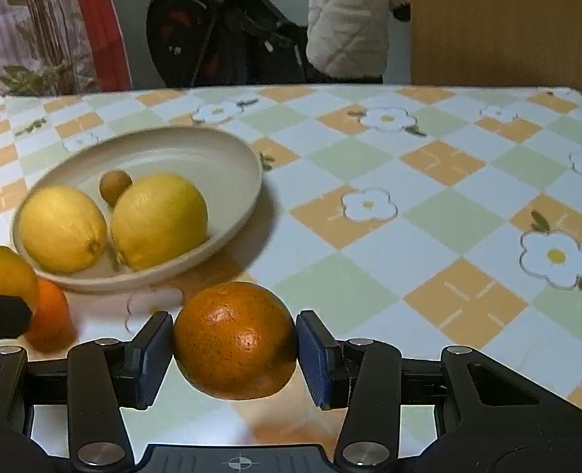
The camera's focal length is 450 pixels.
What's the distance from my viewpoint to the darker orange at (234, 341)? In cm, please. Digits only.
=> 12.8
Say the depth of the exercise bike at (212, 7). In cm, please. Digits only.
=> 115.1
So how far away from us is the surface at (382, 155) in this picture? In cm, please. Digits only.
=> 37.4
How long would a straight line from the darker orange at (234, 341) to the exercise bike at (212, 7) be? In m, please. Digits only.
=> 1.244
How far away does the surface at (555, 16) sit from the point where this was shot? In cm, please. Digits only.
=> 45.6
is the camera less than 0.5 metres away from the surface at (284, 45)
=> no
